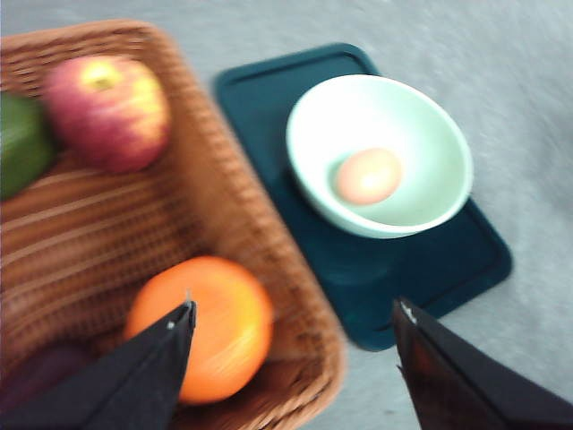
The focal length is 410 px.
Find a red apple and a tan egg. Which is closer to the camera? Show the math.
Red apple: at (108, 107), depth ~ 24.6 cm
Tan egg: at (369, 176), depth ~ 33.4 cm
Depths: 24.6 < 33.4
Closer: red apple
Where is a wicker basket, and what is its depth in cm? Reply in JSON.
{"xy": [88, 233], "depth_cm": 27.8}
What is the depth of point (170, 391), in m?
0.11
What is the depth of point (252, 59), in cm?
39.7
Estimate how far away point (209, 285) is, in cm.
21.9
